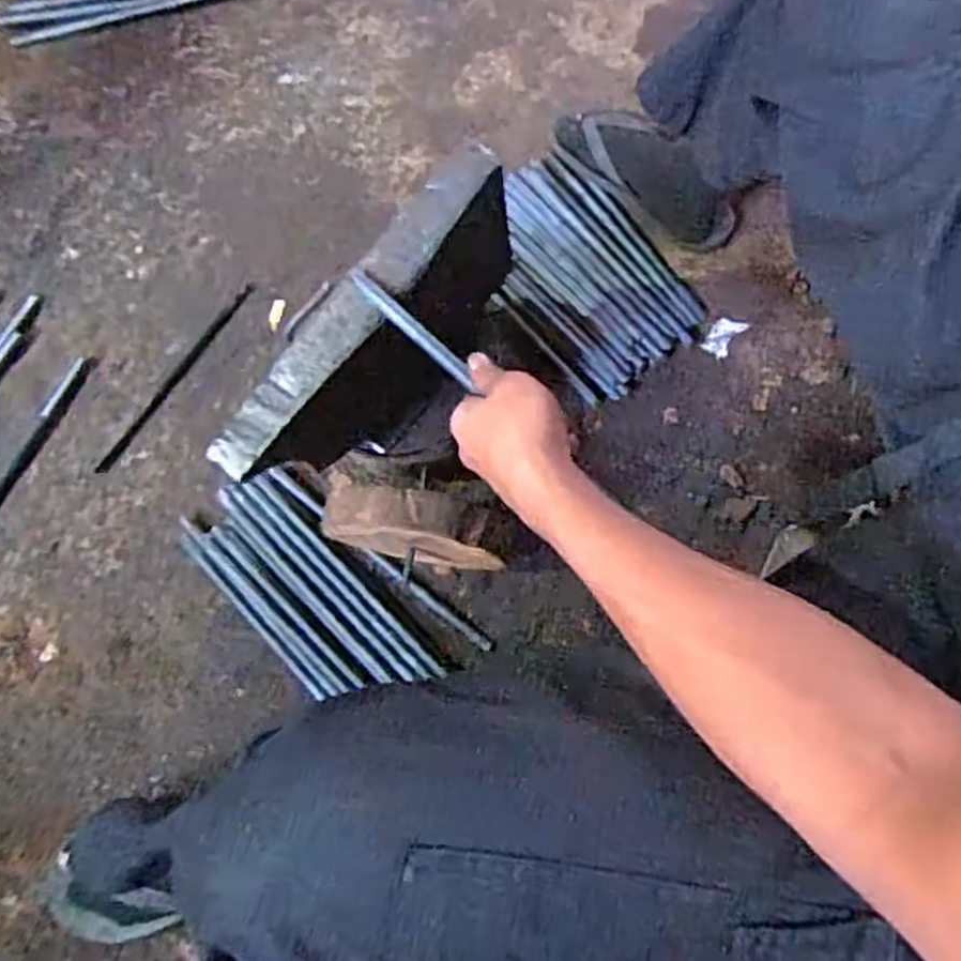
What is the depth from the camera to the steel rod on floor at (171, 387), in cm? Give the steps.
Opposite edges: (252, 282), (98, 474)
Physical span across the line of sight ~ 29.5 cm
Span in the image = sqrt((252 - 98)**2 + (474 - 282)**2) = 246 px
Focal length ~ 800 px
Depth = focal length * physical span / span in the image = 800 * 29.5 / 246 = 95.9 cm
